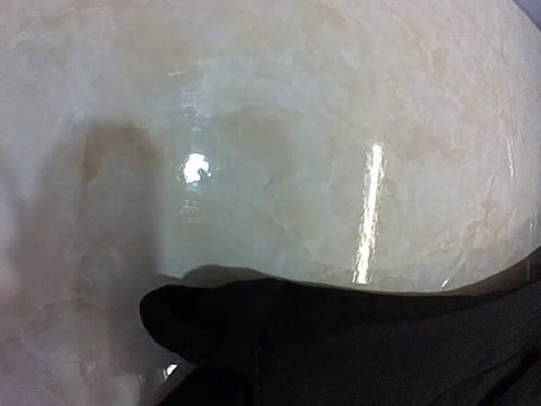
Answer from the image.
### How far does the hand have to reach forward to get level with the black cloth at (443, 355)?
0.9 inches

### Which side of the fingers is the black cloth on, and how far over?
Right 4.7 inches

